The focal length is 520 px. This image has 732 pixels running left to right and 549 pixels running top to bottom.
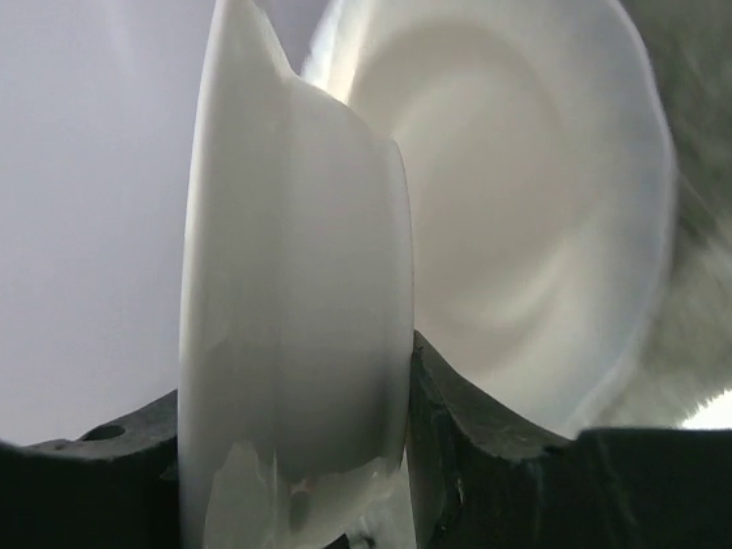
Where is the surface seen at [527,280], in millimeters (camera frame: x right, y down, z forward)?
(64, 2, 205)

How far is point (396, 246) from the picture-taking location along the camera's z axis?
12.1 centimetres

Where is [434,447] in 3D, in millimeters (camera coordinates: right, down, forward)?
(10, 25, 76)

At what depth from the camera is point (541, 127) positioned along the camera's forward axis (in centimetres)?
18.8

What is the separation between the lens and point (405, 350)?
0.395 feet

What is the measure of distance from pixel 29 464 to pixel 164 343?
38.9 cm

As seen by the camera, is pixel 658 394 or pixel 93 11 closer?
pixel 658 394

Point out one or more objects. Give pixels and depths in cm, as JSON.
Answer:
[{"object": "white plate", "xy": [285, 280], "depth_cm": 9.3}]

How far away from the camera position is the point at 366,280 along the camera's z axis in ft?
0.36

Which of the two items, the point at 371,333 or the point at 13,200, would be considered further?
the point at 13,200

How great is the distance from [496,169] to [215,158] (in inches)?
6.18

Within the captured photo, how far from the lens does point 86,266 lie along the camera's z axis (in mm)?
317

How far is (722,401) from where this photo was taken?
0.16 m

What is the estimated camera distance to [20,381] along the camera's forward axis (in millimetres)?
361

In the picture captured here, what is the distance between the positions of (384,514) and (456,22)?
0.964ft

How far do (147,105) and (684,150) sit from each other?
242 millimetres

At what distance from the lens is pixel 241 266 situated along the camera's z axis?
81 millimetres

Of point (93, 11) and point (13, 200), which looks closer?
point (93, 11)
